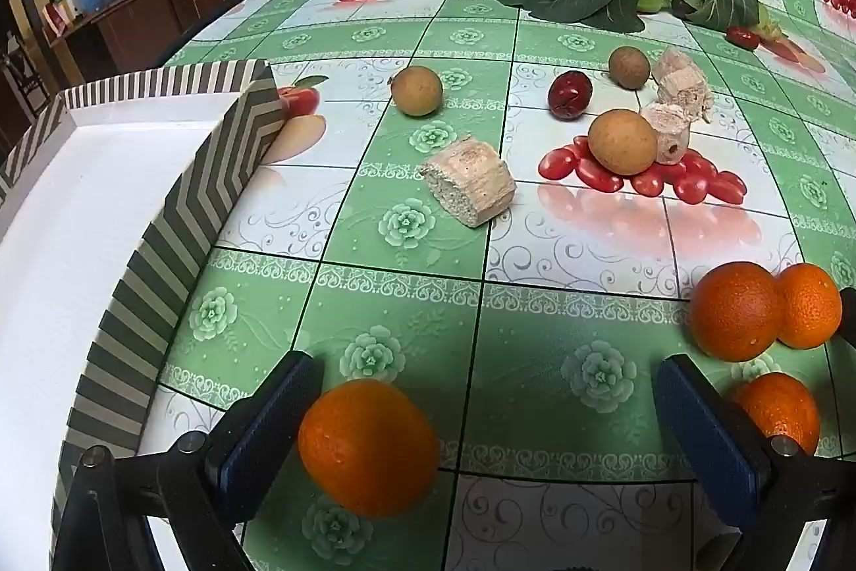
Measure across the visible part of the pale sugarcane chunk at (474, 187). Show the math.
Physical span ≈ 2.7 cm
Opposite edges: (449, 146), (492, 216)
Apparent span = √((492 − 449)² + (216 − 146)²) = 82 px
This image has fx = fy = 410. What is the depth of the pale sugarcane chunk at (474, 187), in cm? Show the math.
Distance = focal length × physical span ÷ apparent span = 410 × 2.7 ÷ 82 = 13.5 cm
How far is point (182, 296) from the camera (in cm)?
11.9
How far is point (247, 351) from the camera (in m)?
0.116
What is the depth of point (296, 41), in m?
0.243
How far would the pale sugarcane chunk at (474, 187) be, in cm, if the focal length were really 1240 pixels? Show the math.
Distance = focal length × physical span ÷ apparent span = 1240 × 2.7 ÷ 82 = 40.8 cm
